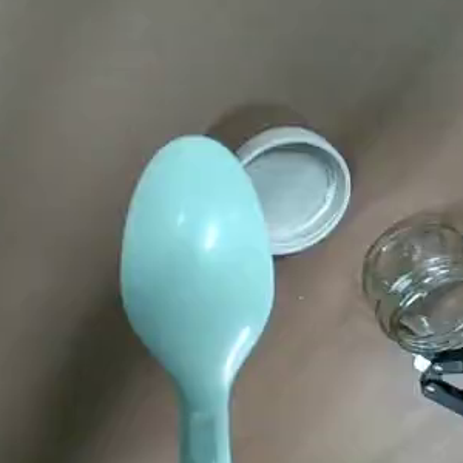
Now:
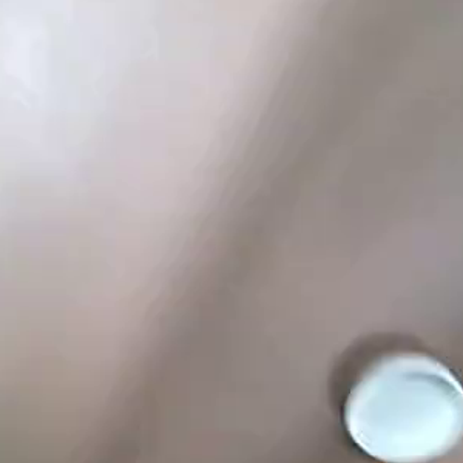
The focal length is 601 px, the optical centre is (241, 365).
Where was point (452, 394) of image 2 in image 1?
[332, 169]
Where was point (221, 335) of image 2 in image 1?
[58, 111]
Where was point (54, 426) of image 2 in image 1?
out of view
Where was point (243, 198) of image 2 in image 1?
out of view
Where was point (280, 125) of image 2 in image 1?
out of view
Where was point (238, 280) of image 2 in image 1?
[69, 29]
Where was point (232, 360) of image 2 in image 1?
[76, 144]
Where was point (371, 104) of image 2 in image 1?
out of view
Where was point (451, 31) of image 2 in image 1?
out of view
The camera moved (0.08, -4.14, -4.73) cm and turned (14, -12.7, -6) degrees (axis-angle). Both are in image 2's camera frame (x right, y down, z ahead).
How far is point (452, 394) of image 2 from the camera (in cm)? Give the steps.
In image 1: (332, 169)
Lens distortion: small
Corrected for the turn = (332, 169) rotated by (-14, 12.7, 6) degrees = (481, 333)
Shift in y = 333 - 394 = -61 px
Pixels from centre = 333 - 365 = -32 px
Depth = (focal length * move down - pixels from centre * move ahead) / shift = (601 * (-4.14) - (-32) * (-4.73)) / (-61) = (-2488.14 - 151.36) / (-61) = -2639.5 / (-61) = 43.3 cm
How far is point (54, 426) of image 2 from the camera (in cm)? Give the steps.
In image 1: out of view, so can't triangulate
Depth by eye: about 47.1 cm
